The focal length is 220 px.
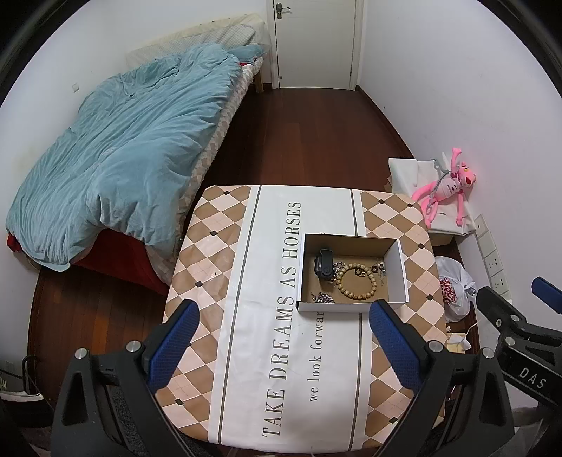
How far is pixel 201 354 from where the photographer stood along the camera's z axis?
327 mm

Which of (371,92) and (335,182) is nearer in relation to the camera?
(335,182)

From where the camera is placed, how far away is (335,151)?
1.307 meters

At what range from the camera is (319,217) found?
0.471m

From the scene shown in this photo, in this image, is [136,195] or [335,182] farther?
[335,182]

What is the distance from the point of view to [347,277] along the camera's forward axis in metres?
0.392

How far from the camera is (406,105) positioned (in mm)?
1082

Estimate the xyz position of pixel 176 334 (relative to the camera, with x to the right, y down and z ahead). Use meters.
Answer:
(-0.048, 0.044, 0.082)

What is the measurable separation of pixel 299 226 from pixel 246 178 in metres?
0.837

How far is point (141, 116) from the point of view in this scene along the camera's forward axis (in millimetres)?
659

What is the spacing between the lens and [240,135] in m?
1.449

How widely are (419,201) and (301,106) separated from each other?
1.441 metres

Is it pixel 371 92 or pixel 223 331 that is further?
pixel 371 92

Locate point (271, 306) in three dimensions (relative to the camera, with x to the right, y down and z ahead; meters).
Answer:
(-0.018, 0.121, 0.373)

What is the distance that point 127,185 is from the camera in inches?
14.68

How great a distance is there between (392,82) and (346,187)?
3.379ft

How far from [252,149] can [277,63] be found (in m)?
1.280

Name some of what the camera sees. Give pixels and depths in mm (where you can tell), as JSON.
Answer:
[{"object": "wooden bead bracelet", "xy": [357, 283]}, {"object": "blue quilt", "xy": [116, 154], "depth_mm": 393}, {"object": "patterned table", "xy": [218, 246], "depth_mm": 443}, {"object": "black watch", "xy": [323, 264], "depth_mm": 355}, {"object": "open cardboard box", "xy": [397, 266], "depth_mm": 343}, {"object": "closed door", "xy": [312, 42]}]
